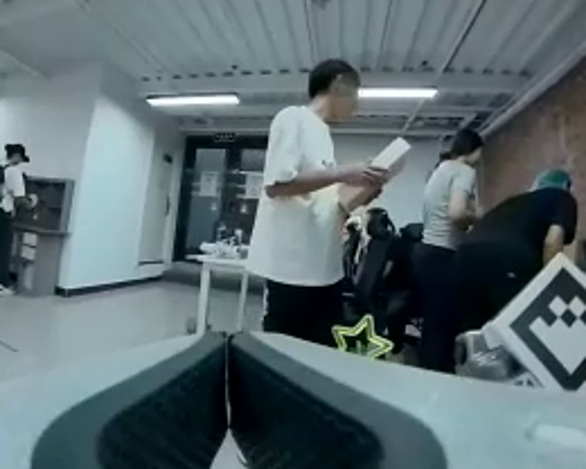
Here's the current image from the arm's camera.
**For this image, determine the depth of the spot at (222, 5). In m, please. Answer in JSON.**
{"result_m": 2.571}

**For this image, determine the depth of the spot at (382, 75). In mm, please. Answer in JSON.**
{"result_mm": 3757}

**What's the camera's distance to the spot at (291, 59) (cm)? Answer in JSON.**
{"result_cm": 354.9}

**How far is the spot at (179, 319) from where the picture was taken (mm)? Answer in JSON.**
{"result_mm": 3391}

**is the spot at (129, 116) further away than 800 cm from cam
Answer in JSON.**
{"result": false}

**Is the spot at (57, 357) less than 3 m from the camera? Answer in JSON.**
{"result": true}

